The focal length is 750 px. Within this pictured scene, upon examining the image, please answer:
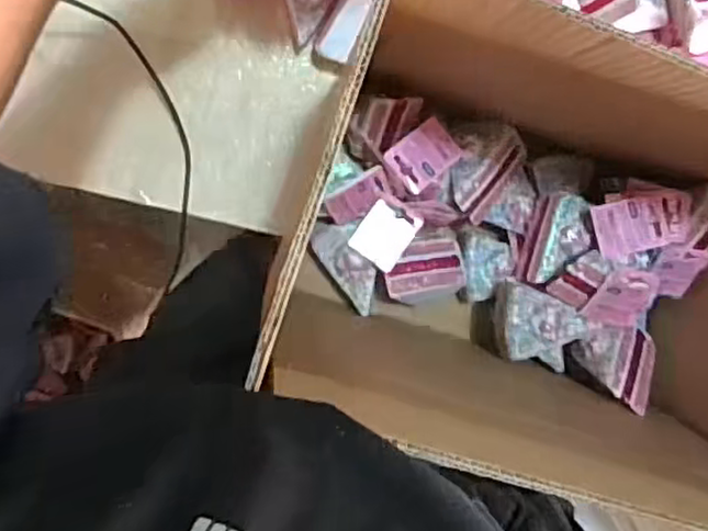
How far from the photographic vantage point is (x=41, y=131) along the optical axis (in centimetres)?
75.3

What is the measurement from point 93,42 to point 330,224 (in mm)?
309

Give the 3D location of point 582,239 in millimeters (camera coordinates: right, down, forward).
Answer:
(207, -25, 660)

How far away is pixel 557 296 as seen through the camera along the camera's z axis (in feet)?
2.16

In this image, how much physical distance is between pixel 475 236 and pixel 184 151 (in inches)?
11.77

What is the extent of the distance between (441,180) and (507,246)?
4.87 inches

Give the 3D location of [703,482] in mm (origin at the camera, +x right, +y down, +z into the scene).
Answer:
(220, 133, 471)

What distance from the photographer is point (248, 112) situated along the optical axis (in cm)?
75.9

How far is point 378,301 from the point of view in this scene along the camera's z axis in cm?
75.9

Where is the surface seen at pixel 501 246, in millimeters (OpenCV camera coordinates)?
(149, -22, 741)

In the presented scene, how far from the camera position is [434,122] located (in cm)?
65.5

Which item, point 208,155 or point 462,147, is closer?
point 462,147

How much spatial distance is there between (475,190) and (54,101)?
42.5 cm

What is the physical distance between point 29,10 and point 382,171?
1.227 ft

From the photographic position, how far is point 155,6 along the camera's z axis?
0.71 m

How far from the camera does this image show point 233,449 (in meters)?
0.28

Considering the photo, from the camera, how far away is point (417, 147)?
0.66 m

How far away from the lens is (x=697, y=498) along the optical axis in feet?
1.46

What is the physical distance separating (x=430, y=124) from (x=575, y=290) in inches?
7.63
